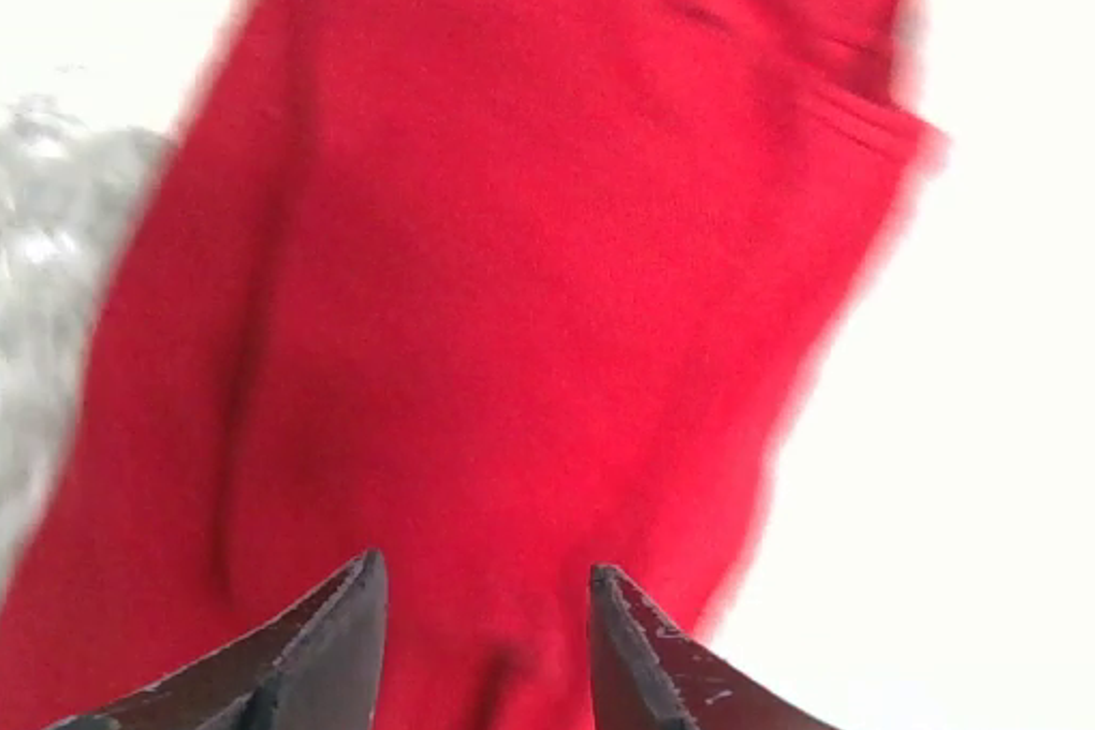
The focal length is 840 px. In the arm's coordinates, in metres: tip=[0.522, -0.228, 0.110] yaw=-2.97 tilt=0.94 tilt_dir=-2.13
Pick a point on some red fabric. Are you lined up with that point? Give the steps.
Red fabric: at (505, 237)
Going straight down, the gripper lands at: (276, 491)
Offset right in the picture ≈ 0.069 m
Offset up in the picture ≈ 0.062 m
Picture right, in the arm's axes = (cos(yaw), sin(yaw)) = (cos(-2.97), sin(-2.97)) = (-0.985, -0.171)
Picture up, in the arm's axes = (-sin(yaw), cos(yaw)) = (0.171, -0.985)
Move = offset right × picture right + offset up × picture up = 0.069 × (-0.985, -0.171) + 0.062 × (0.171, -0.985) = (-0.057, -0.073) m
Goal = tip + move = (0.522, -0.228) + (-0.057, -0.073) = (0.465, -0.301) m
Length of the move = √((-0.057)² + (-0.073)²) = 0.093 m
Lined up (within 0.02 m)? 0.093 ≥ 0.02, so no
